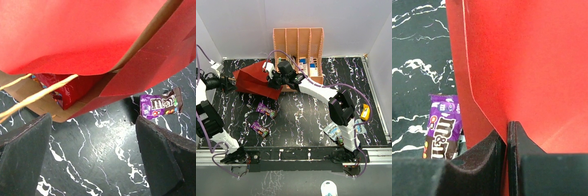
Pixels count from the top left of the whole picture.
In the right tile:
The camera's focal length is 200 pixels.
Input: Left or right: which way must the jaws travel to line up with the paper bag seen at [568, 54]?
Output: Right.
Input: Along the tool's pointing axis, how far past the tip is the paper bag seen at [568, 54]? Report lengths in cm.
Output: ~8.5 centimeters.
